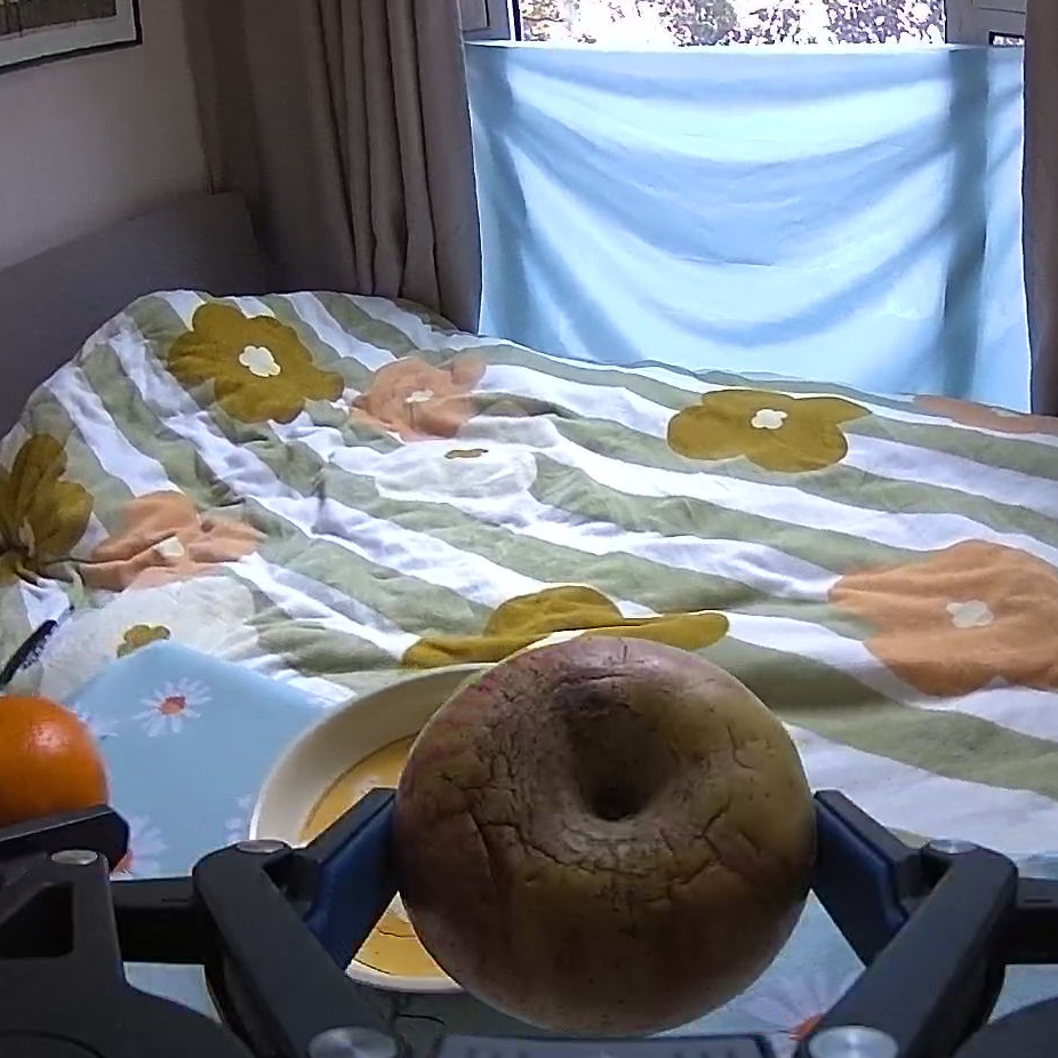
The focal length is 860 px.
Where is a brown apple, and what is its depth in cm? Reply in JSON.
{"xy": [604, 834], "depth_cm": 11.1}
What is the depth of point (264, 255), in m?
1.704
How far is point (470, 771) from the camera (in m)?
0.116
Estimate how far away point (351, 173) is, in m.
1.520
